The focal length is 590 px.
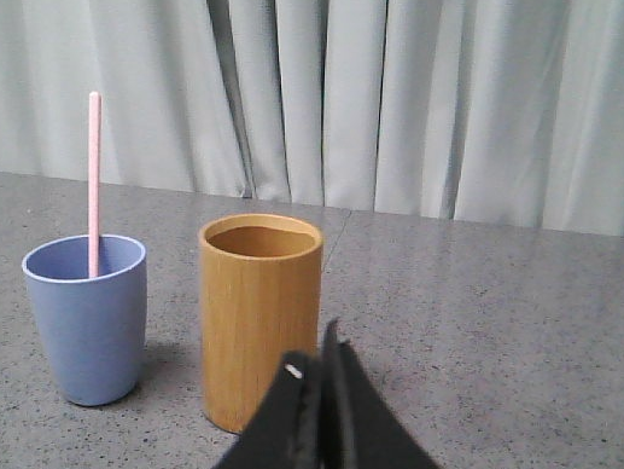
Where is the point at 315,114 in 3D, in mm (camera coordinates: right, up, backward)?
(5, 161, -796)

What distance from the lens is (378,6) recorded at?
72.3 centimetres

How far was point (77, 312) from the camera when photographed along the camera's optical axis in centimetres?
37.9

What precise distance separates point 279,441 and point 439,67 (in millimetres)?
728

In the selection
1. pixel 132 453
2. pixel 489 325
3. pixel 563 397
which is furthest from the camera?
pixel 489 325

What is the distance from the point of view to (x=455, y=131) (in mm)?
772

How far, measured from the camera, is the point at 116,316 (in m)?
0.39

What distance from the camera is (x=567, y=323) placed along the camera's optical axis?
0.55 meters

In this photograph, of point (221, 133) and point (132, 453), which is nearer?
point (132, 453)

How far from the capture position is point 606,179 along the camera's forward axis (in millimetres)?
741

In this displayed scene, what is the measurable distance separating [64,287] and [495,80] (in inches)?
21.98

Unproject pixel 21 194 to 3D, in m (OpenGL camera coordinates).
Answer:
(-0.403, 0.056, -0.827)

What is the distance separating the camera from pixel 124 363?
1.366 ft

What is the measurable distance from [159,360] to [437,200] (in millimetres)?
459

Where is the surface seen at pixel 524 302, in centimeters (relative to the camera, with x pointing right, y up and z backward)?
(20.9, -6.7, -58.8)

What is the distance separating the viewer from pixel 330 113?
0.79 m

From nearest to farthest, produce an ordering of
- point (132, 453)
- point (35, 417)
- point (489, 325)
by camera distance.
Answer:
point (132, 453) < point (35, 417) < point (489, 325)

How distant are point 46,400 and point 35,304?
0.272 feet

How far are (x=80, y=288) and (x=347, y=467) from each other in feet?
1.09

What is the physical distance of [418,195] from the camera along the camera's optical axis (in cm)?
81.0

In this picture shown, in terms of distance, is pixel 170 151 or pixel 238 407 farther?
pixel 170 151

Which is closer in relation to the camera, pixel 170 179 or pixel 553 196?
pixel 553 196

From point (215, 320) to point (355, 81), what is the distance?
47.7 centimetres
